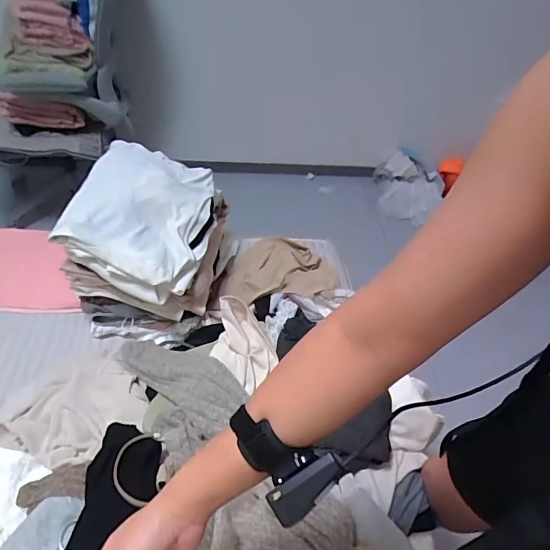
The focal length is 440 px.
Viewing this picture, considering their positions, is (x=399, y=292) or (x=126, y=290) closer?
(x=399, y=292)

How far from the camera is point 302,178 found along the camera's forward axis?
221.6cm

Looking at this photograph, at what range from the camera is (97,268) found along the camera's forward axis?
0.835m

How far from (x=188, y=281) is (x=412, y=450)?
0.521 metres

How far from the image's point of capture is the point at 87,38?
1.306 m

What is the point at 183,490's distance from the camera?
391 millimetres

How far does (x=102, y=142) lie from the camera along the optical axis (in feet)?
4.857

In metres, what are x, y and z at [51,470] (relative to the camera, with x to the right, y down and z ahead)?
(-0.354, 0.309, 0.698)

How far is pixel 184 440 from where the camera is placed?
68.5cm

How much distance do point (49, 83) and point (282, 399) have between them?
136.1cm

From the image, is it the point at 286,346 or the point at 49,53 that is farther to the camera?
the point at 49,53

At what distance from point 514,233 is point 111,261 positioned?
713 millimetres

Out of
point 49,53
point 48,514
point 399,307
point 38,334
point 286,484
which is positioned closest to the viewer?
point 399,307

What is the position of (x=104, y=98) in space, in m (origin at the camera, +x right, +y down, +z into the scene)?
(-0.560, -0.581, 1.452)

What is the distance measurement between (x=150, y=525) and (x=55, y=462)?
0.415 meters

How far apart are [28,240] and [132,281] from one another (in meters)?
0.418

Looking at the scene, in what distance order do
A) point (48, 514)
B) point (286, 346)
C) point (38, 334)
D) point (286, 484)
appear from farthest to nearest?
point (38, 334)
point (286, 346)
point (48, 514)
point (286, 484)

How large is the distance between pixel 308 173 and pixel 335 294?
1.256m

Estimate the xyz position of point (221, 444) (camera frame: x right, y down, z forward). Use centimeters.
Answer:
(-4.9, 15.4, 40.1)

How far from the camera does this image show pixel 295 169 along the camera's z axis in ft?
7.022

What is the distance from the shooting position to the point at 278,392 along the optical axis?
374 mm

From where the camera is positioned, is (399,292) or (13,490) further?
(13,490)

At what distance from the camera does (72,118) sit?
1.403m
